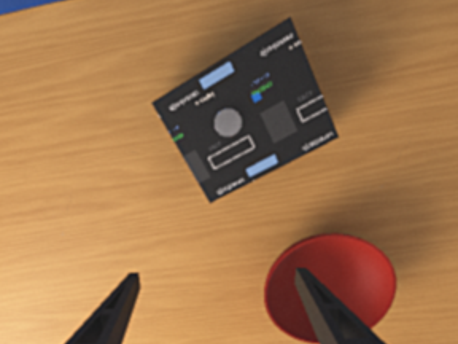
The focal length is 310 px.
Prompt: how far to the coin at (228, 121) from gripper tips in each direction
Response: right 1.3 centimetres, up 4.9 centimetres, forward 18.1 centimetres

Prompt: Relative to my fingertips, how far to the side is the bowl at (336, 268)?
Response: right 15.2 centimetres

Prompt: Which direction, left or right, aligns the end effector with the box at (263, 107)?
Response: right

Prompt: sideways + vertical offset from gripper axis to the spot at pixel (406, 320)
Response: right 25.5 centimetres, down 20.6 centimetres

